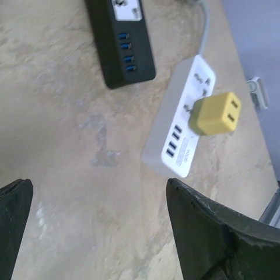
* **the yellow plug at [216, 114] span across:** 5.3 centimeters
* **the yellow plug at [216, 114] camera depth:** 26.4 centimeters
* **the white strip at [175, 142] depth:** 27.5 centimeters
